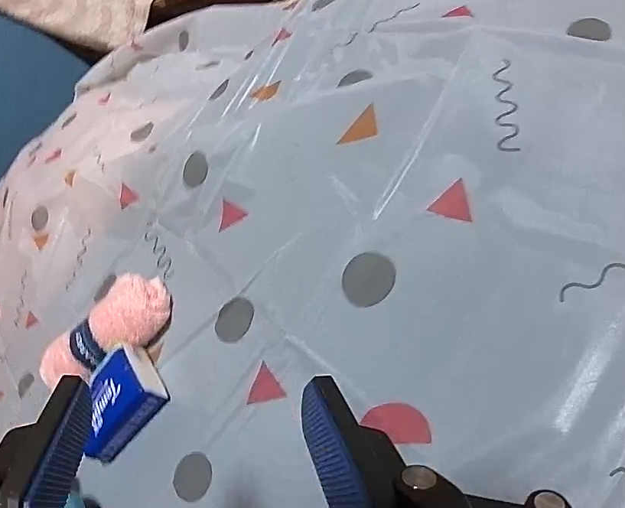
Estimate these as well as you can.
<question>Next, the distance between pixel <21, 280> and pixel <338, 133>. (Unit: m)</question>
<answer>0.409 metres.</answer>
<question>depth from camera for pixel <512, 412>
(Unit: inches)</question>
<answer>6.9 inches.</answer>
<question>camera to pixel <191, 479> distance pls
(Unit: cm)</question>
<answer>24.5 centimetres.</answer>
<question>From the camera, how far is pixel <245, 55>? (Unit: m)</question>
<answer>0.475 metres.</answer>
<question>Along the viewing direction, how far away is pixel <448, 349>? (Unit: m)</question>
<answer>0.208 metres.</answer>
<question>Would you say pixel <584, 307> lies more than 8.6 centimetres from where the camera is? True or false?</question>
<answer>True.</answer>
